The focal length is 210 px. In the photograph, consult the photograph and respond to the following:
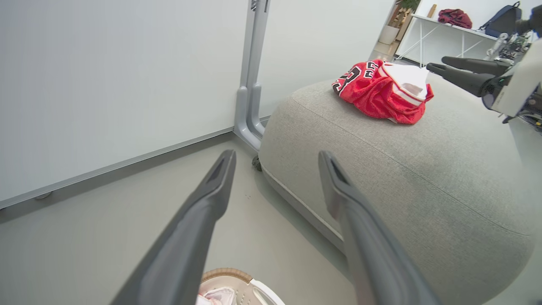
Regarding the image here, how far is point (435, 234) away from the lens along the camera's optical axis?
0.331 m

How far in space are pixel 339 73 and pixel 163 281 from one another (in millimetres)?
1269

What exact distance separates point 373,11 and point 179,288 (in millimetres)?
1363

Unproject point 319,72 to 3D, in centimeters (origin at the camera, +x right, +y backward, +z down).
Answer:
(23.4, -101.5, -36.1)

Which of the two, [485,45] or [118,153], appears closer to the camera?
[118,153]

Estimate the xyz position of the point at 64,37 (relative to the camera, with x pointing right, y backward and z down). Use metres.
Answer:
(-0.371, -0.347, -0.193)

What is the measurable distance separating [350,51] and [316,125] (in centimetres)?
87.7

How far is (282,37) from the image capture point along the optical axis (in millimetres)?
726

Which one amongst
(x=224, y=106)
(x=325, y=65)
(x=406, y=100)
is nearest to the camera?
(x=406, y=100)

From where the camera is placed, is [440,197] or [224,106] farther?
[224,106]

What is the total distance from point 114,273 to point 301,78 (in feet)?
2.976

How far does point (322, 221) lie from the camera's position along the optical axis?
1.594 feet

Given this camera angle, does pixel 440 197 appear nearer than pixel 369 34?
Yes

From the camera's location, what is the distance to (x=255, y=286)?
320mm

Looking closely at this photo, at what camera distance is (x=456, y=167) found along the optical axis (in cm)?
35.2

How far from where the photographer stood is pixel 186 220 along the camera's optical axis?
6.7cm

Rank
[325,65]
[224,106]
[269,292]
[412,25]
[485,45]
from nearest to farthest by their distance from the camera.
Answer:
1. [269,292]
2. [224,106]
3. [325,65]
4. [485,45]
5. [412,25]

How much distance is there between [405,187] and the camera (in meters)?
0.354

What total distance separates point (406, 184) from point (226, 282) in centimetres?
34.8

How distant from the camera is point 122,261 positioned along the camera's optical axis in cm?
42.8

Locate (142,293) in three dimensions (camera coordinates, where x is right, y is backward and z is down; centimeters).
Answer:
(-3.2, -4.9, 3.6)

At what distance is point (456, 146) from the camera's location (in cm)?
39.3

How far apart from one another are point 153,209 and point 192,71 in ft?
1.258
